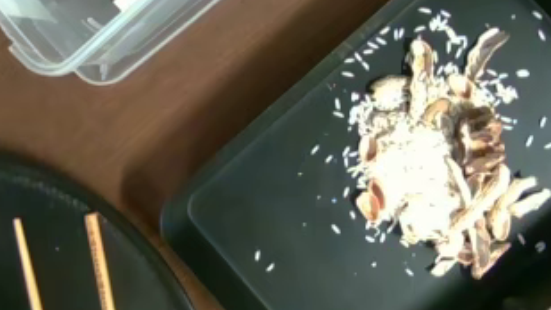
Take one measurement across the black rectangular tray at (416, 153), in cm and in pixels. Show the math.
Physical size ≈ 19.3 cm
Edges: (330, 54), (546, 305)
Size in pixels = √((546 − 330)² + (305 − 54)²) = 331 px
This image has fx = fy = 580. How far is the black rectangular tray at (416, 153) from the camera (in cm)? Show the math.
Depth = focal length × physical size ÷ size in pixels = 580 × 19.3 ÷ 331 = 33.8 cm
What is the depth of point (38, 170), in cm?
39.2
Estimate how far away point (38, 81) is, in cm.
39.9
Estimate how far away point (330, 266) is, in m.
0.370
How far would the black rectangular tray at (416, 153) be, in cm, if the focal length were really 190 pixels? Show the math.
Depth = focal length × physical size ÷ size in pixels = 190 × 19.3 ÷ 331 = 11.1 cm
